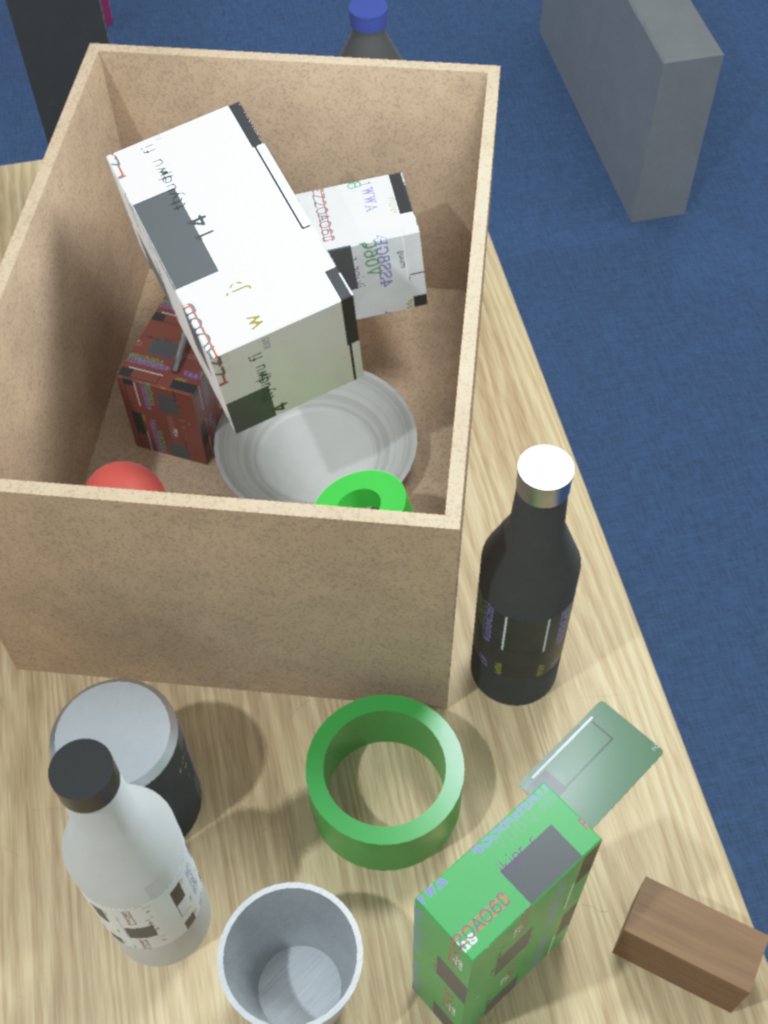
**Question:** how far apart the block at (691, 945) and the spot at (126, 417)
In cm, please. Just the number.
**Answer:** 57.1

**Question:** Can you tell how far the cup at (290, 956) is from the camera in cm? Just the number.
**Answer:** 73.1

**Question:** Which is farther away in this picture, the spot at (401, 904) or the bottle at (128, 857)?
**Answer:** spot at (401, 904)

